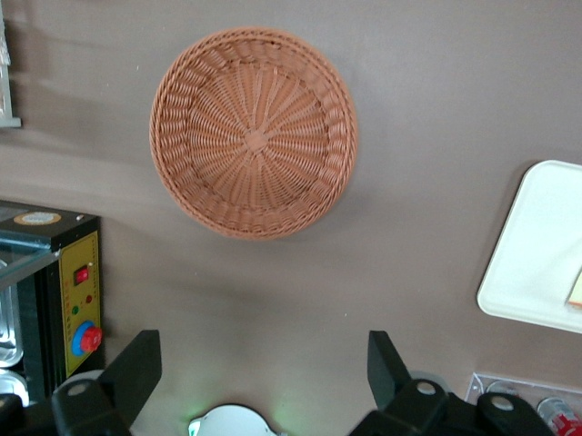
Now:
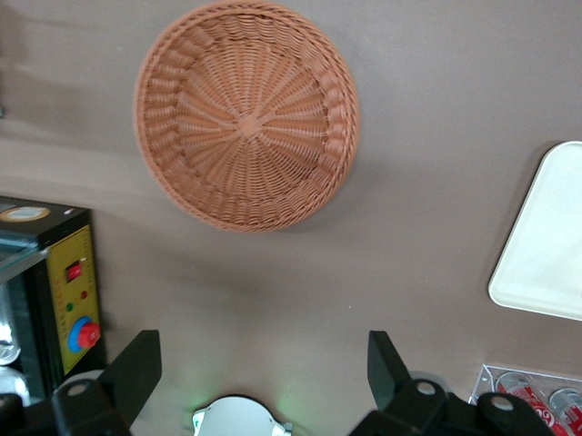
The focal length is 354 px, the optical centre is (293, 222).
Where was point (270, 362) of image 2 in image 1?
[267, 370]
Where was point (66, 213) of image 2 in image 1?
[78, 218]
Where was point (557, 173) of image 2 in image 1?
[538, 190]
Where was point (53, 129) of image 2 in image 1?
[69, 139]
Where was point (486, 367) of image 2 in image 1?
[476, 376]
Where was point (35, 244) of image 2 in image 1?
[48, 246]
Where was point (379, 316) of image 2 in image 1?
[374, 324]
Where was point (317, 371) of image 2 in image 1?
[314, 380]
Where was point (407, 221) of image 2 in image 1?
[401, 232]
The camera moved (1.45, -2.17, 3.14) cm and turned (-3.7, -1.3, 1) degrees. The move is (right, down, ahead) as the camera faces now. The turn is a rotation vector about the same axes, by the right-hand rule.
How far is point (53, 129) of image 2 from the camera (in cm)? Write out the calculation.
Same point in image 1: (69, 139)
Lens distortion: small
Without the rotation = (69, 139) rotated by (3.7, 1.3, -1) degrees = (75, 120)
Parallax in x = 75 − 53 = 22 px
Pixels from centre = 75 − 293 = -218 px
Depth = (focal length × move right − pixels from centre × move ahead) / parallax = (354 × 1.45 − (-218) × 3.14) / 22 = (513.3 − (-684.52)) / 22 = 1197.82 / 22 = 54.4 cm
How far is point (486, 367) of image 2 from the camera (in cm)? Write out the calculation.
Same point in image 1: (476, 376)
Lens distortion: small
Without the rotation = (476, 376) rotated by (3.7, 1.3, -1) degrees = (484, 348)
Parallax in y = 348 − 367 = -19 px
Pixels from centre = 348 − 222 = 126 px
Depth = (focal length × move down − pixels from centre × move ahead) / parallax = (354 × (-2.17) − 126 × 3.14) / (-19) = (-768.18 − 395.64) / (-19) = -1163.82 / (-19) = 61.3 cm
